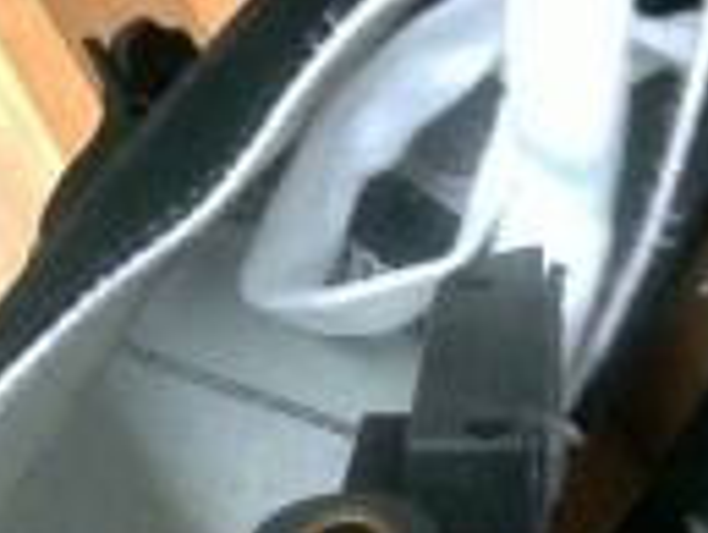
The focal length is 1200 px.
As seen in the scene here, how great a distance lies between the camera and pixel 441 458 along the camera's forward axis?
76mm

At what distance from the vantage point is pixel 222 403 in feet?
0.539

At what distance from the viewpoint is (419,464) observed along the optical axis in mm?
77

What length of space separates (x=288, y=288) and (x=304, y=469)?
0.086ft

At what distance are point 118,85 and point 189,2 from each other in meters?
0.069

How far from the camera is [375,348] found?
0.542 feet

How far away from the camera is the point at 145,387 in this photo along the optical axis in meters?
0.165

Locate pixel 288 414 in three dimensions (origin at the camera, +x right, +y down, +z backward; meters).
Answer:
(-0.008, 0.020, -0.164)

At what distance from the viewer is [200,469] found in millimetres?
161

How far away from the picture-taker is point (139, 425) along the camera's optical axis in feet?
0.535

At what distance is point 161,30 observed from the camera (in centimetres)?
28.6

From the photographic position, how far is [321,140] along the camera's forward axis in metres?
0.150

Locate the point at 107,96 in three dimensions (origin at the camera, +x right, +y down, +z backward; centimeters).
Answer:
(-5.6, -3.9, -28.9)

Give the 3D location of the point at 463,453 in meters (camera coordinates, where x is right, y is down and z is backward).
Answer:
(0.007, 0.012, -0.076)
